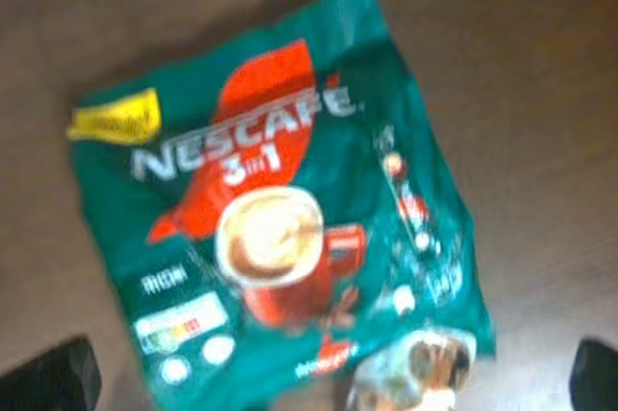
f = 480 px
The sideways correction needed to align the end effector with the green Nescafe bag seen at x=269, y=203 is 3.6 cm to the left.
The remaining forward travel before the fingers are even with the green Nescafe bag seen at x=269, y=203 is 14.9 cm.
